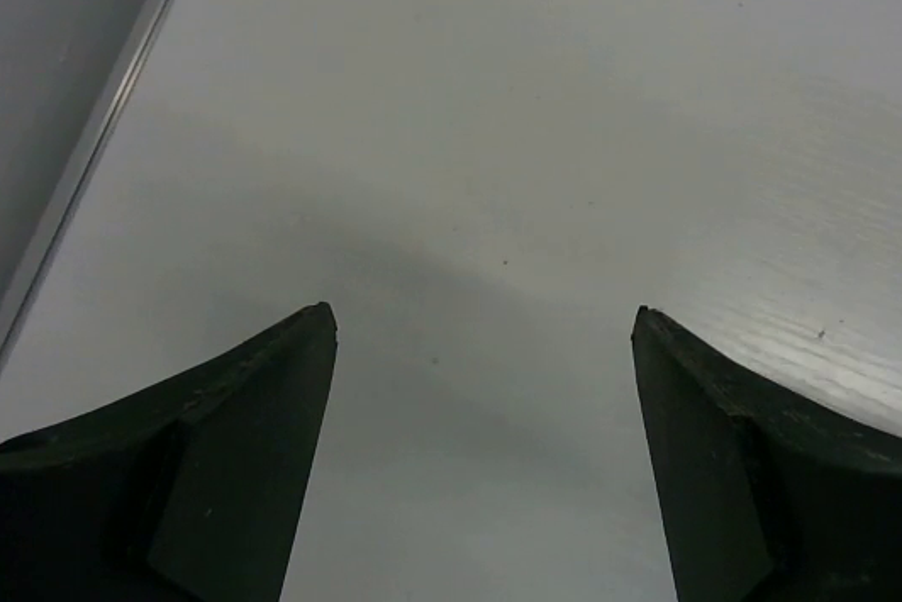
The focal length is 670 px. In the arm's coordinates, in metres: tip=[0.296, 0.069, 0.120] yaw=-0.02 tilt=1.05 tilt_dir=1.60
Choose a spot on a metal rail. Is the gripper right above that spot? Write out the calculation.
Metal rail: at (112, 114)
Where the gripper would land: (519, 334)
Gap right in the image ~ -0.196 m
Gap up in the image ~ 0.105 m
Image right, in the arm's axes = (cos(yaw), sin(yaw)) = (cos(-0.02), sin(-0.02)) = (1.000, -0.020)
Image up, in the arm's axes = (-sin(yaw), cos(yaw)) = (0.020, 1.000)
Move = gap right * image right + gap up * image up = -0.196 * (1.000, -0.020) + 0.105 * (0.020, 1.000) = (-0.194, 0.109) m
Goal = tip + move = (0.296, 0.069) + (-0.194, 0.109) = (0.102, 0.178) m
Distance to move = sqrt((-0.194)**2 + 0.109**2) = 0.223 m
Lined up (within 0.02 m)? 0.223 >= 0.02, so no
